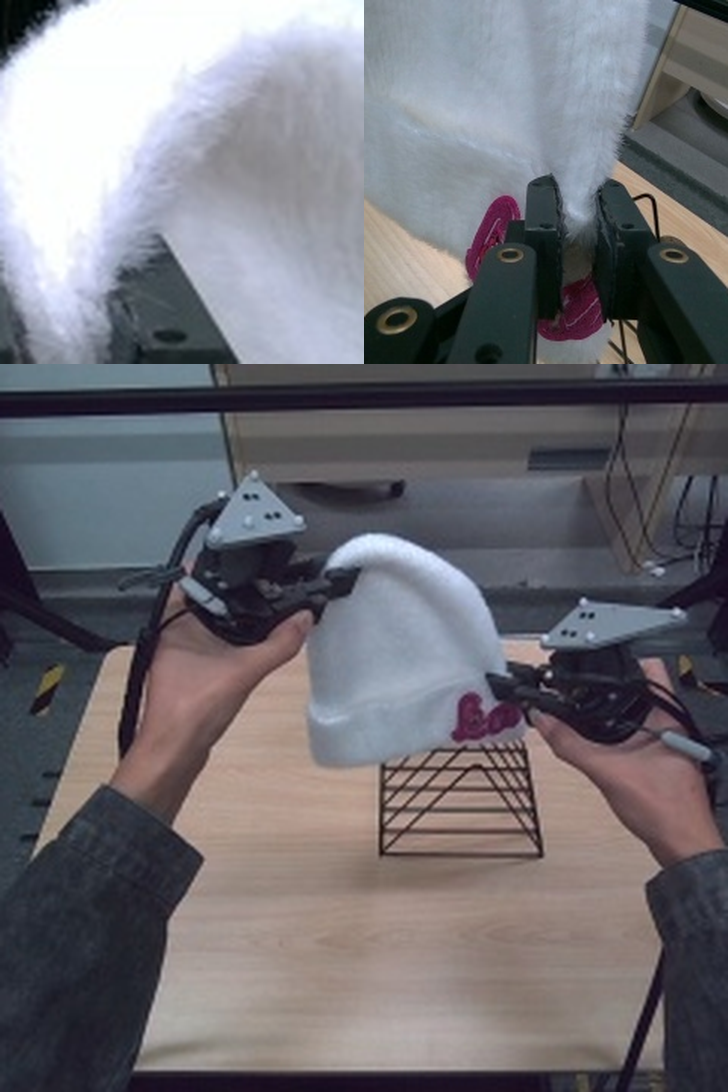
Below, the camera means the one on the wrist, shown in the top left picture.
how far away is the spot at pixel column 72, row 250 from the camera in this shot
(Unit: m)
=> 0.096 m
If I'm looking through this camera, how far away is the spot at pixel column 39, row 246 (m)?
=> 0.098 m
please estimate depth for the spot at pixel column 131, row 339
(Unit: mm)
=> 83 mm
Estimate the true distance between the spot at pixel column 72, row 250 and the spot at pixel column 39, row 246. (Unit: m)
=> 0.004 m
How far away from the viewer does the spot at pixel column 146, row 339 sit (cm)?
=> 8.1 cm
